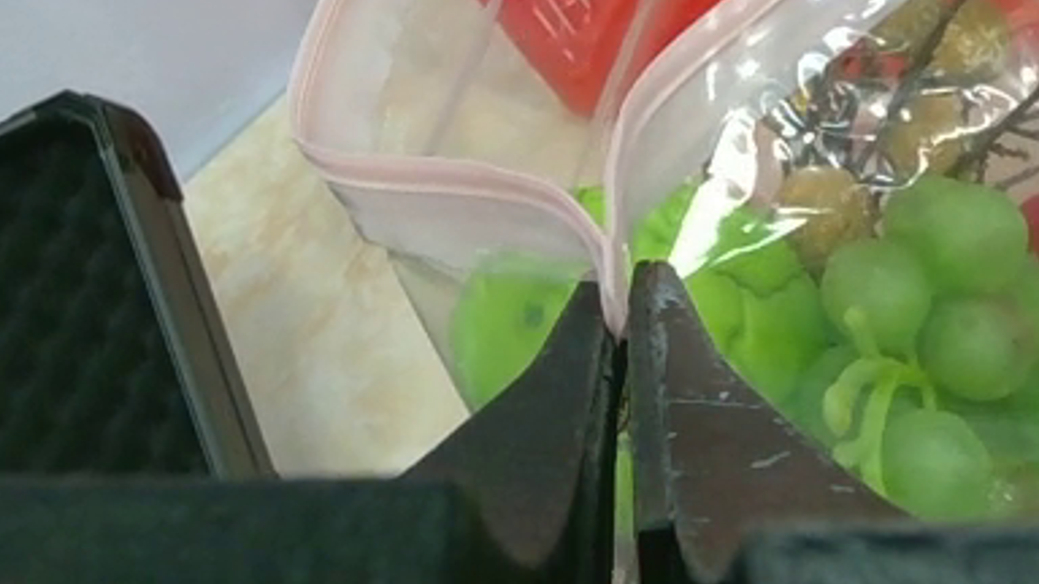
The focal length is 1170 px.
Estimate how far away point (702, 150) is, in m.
0.15
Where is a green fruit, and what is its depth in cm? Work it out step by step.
Position in the image: (972, 360)
Edges: (950, 301), (991, 398)
Size in the image = sqrt((991 - 950)^2 + (398 - 301)^2) = 105 px
Physical size: about 1.8 cm
Depth = focal length * physical size / size in the image = 1170 * 1.8 / 105 = 20.1 cm
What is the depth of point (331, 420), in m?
0.53
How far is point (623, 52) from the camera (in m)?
0.25
